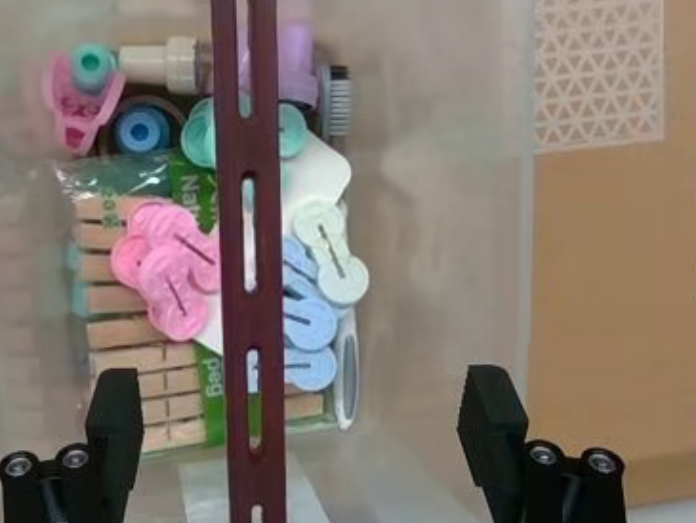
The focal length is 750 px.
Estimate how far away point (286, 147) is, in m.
0.344
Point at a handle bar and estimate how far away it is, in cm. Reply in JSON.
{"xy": [250, 142], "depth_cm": 20.4}
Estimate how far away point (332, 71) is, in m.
0.367
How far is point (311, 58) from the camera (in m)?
0.365
